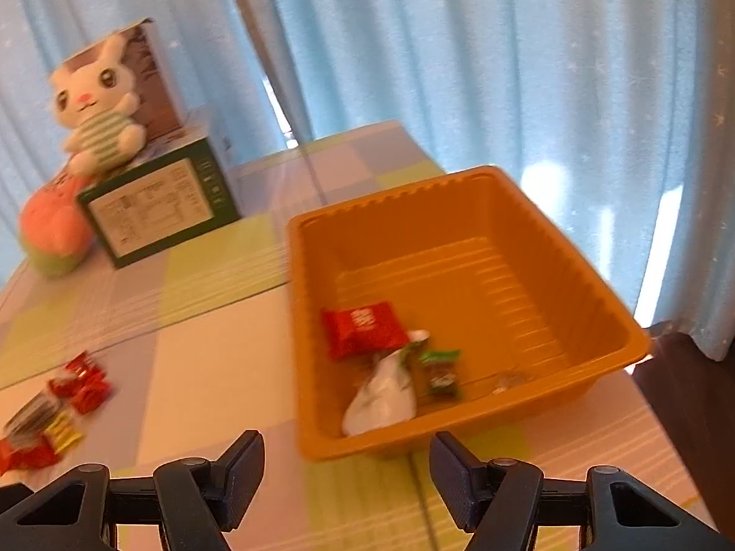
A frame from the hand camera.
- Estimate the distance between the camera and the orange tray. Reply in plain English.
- It's about 43.1 cm away.
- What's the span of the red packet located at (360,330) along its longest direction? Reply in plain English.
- My estimate is 5.7 cm.
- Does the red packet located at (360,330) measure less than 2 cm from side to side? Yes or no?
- No
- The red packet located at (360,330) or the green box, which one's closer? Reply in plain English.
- The nearer one is the red packet.
